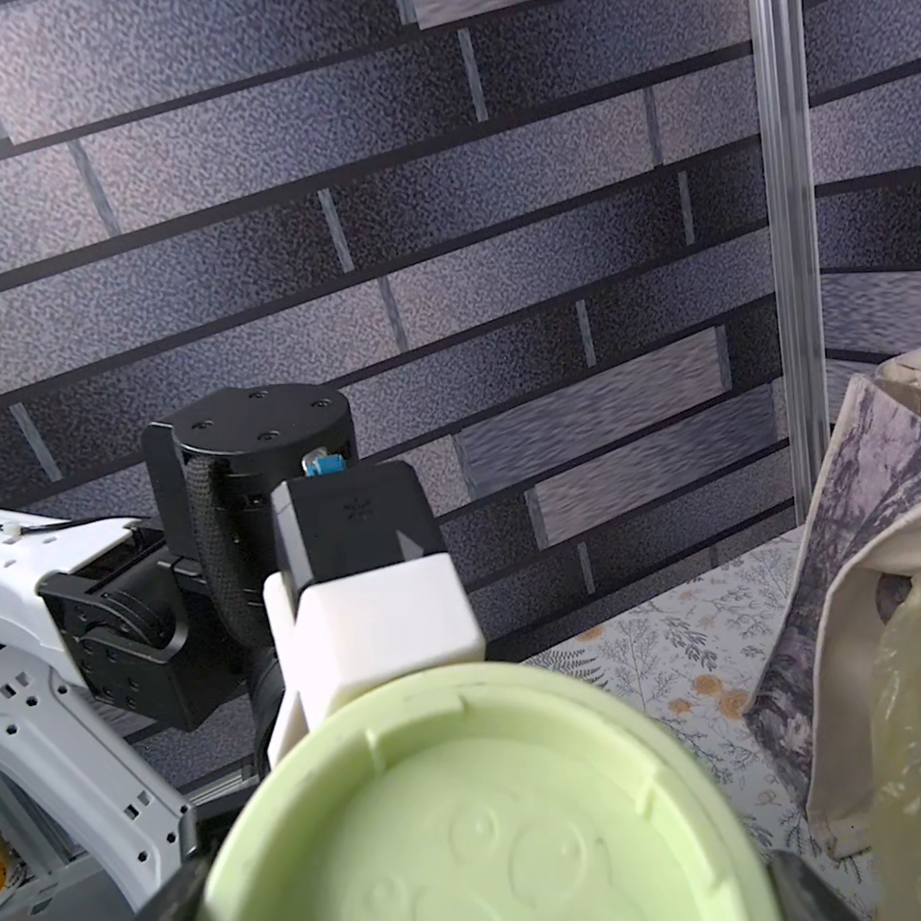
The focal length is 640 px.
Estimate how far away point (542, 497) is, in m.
0.79
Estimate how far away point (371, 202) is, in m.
0.62
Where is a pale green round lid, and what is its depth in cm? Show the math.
Pixel: (487, 916)
Opposite edges: (209, 881), (767, 881)
Size in the image = 767 - 209 = 558 px
Physical size: about 7.0 cm
Depth = focal length * physical size / size in the image = 640 * 7.0 / 558 = 8.0 cm
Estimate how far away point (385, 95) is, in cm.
60.0
